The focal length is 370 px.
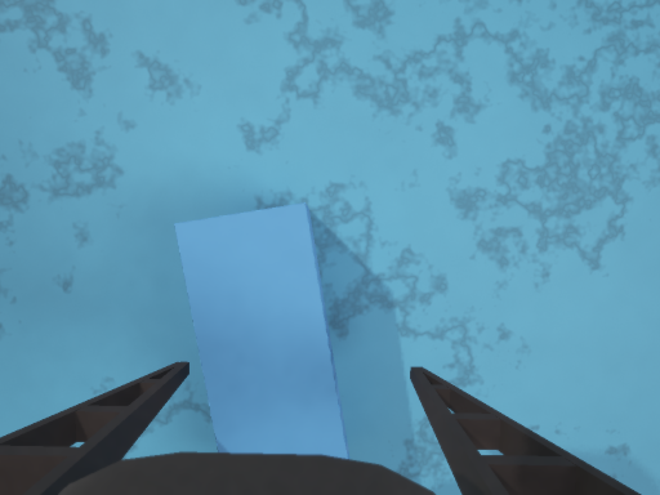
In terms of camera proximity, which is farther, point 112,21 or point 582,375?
point 582,375

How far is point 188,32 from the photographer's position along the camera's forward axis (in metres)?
0.174

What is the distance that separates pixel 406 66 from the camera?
0.179m

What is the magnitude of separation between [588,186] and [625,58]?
6.4cm

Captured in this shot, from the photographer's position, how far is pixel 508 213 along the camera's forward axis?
0.609 ft

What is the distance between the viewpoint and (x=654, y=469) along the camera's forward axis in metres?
0.198

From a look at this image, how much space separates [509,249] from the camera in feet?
0.614

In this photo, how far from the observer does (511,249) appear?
187 mm

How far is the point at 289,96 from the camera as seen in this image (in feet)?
0.583

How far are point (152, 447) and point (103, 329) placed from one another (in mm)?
65

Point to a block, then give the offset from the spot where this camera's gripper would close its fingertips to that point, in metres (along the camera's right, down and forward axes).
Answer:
(263, 331), offset (-0.010, -0.021, -0.024)

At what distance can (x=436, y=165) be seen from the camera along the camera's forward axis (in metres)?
0.183

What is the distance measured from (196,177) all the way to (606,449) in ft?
0.837

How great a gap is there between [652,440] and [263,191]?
24.3 centimetres

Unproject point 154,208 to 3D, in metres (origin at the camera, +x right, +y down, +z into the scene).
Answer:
(-0.085, -0.019, 0.179)

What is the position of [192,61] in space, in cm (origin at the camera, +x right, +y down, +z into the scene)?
(-6.5, -8.8, 17.5)
